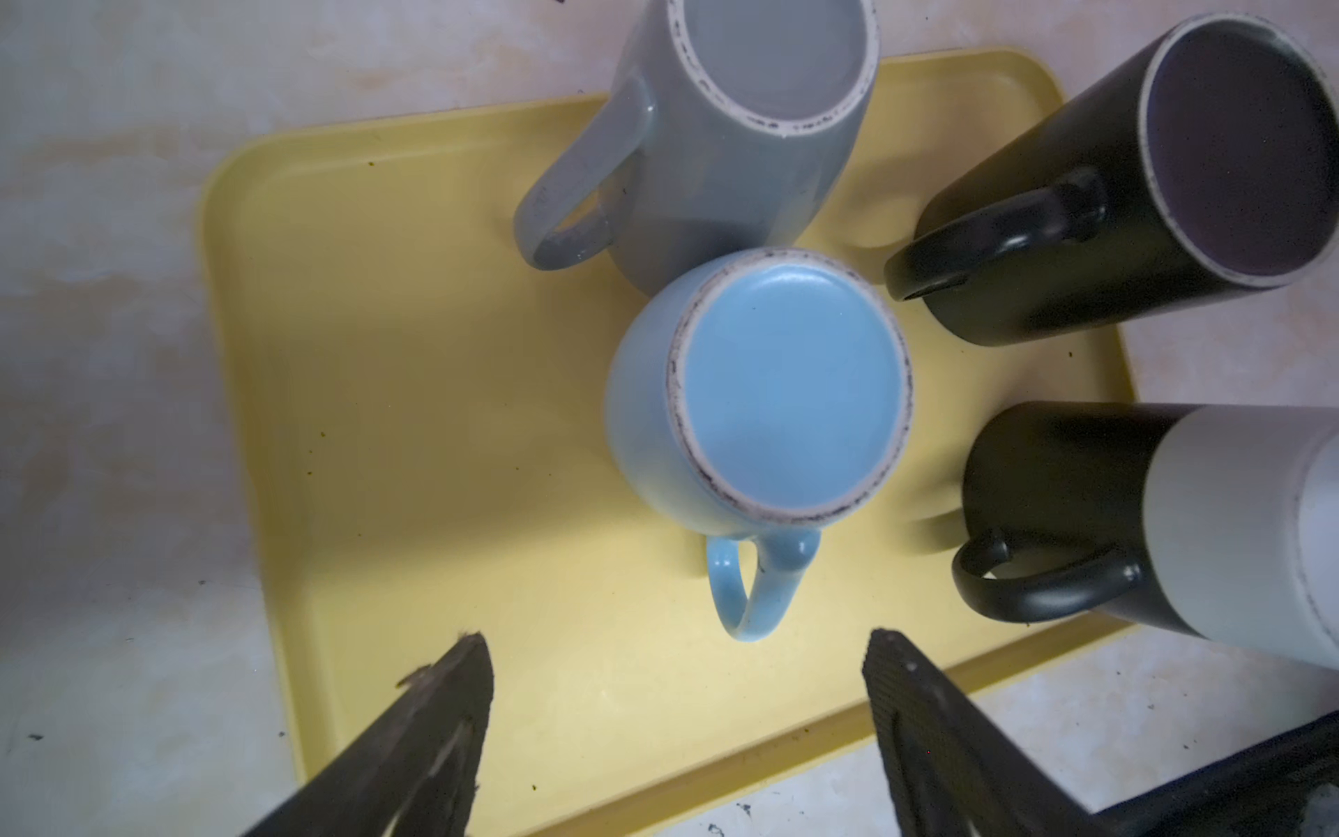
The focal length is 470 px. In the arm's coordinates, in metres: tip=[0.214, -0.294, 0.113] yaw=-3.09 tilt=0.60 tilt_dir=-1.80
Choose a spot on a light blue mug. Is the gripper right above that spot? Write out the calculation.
Light blue mug: at (760, 376)
Where the gripper would land: (629, 558)
Gap right in the image ≈ 0.019 m
Gap up in the image ≈ 0.056 m
Image right, in the arm's axes = (cos(yaw), sin(yaw)) = (cos(-3.09), sin(-3.09)) = (-0.999, -0.052)
Image up, in the arm's axes = (-sin(yaw), cos(yaw)) = (0.052, -0.999)
Move = gap right * image right + gap up * image up = 0.019 * (-0.999, -0.052) + 0.056 * (0.052, -0.999) = (-0.016, -0.057) m
New position = tip + move = (0.214, -0.294) + (-0.016, -0.057) = (0.198, -0.351) m
Distance to move = sqrt((-0.016)^2 + (-0.057)^2) = 0.059 m
Lined up (within 0.02 m)? 0.059 >= 0.02, so no
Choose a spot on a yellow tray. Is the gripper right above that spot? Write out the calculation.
Yellow tray: at (448, 513)
Where the gripper would land: (629, 558)
Gap right in the image ≈ -0.071 m
Gap up in the image ≈ 0.020 m
Image right, in the arm's axes = (cos(yaw), sin(yaw)) = (cos(-3.09), sin(-3.09)) = (-0.999, -0.052)
Image up, in the arm's axes = (-sin(yaw), cos(yaw)) = (0.052, -0.999)
Move = gap right * image right + gap up * image up = -0.071 * (-0.999, -0.052) + 0.020 * (0.052, -0.999) = (0.072, -0.016) m
New position = tip + move = (0.214, -0.294) + (0.072, -0.016) = (0.286, -0.310) m
Distance to move = sqrt(0.072^2 + (-0.016)^2) = 0.074 m
Lined up (within 0.02 m)? 0.074 >= 0.02, so no
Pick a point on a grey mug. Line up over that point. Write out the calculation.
Grey mug: at (713, 149)
Where the gripper would land: (629, 558)
Gap right in the image ≈ 0.011 m
Gap up in the image ≈ 0.109 m
Image right, in the arm's axes = (cos(yaw), sin(yaw)) = (cos(-3.09), sin(-3.09)) = (-0.999, -0.052)
Image up, in the arm's axes = (-sin(yaw), cos(yaw)) = (0.052, -0.999)
Move = gap right * image right + gap up * image up = 0.011 * (-0.999, -0.052) + 0.109 * (0.052, -0.999) = (-0.005, -0.109) m
New position = tip + move = (0.214, -0.294) + (-0.005, -0.109) = (0.209, -0.403) m
Distance to move = sqrt((-0.005)^2 + (-0.109)^2) = 0.109 m
Lined up before the move (within 0.02 m)? 0.109 >= 0.02, so no
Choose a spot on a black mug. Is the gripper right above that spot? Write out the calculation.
Black mug: at (1164, 199)
Where the gripper would land: (629, 558)
Gap right in the image ≈ 0.142 m
Gap up in the image ≈ 0.107 m
Image right, in the arm's axes = (cos(yaw), sin(yaw)) = (cos(-3.09), sin(-3.09)) = (-0.999, -0.052)
Image up, in the arm's axes = (-sin(yaw), cos(yaw)) = (0.052, -0.999)
Move = gap right * image right + gap up * image up = 0.142 * (-0.999, -0.052) + 0.107 * (0.052, -0.999) = (-0.136, -0.114) m
New position = tip + move = (0.214, -0.294) + (-0.136, -0.114) = (0.078, -0.408) m
Distance to move = sqrt((-0.136)^2 + (-0.114)^2) = 0.177 m
Lined up (within 0.02 m)? 0.177 >= 0.02, so no
